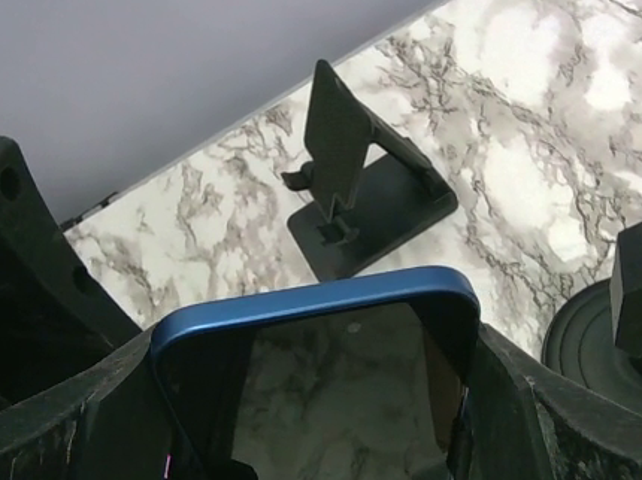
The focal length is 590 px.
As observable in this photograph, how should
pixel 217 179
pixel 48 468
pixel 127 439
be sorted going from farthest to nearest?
pixel 217 179, pixel 127 439, pixel 48 468

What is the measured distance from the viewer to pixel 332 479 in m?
0.15

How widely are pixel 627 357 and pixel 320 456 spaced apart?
0.23m

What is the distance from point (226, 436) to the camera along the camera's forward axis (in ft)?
0.45

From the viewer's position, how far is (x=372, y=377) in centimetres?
13.1

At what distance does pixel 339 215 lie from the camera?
382 millimetres

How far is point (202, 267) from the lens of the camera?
463 millimetres

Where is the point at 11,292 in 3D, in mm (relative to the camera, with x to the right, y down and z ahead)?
(-75, 13, 144)

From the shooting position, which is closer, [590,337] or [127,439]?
[127,439]

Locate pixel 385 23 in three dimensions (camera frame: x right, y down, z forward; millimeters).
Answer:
(61, -204, 554)

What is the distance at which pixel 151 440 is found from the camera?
12.3 centimetres

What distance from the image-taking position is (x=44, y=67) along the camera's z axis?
466mm

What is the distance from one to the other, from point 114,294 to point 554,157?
35.4cm

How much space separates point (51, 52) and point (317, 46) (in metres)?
0.22

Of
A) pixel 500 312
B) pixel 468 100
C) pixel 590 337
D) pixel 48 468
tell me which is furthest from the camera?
pixel 468 100

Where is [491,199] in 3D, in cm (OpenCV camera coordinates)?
(11.9, -2.8, 40.5)

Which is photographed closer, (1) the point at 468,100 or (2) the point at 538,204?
(2) the point at 538,204

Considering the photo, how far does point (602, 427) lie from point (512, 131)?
0.38 m

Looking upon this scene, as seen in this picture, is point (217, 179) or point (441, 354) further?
point (217, 179)

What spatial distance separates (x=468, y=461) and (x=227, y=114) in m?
0.47

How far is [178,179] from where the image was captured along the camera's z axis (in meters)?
0.52

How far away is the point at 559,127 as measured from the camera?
1.357ft
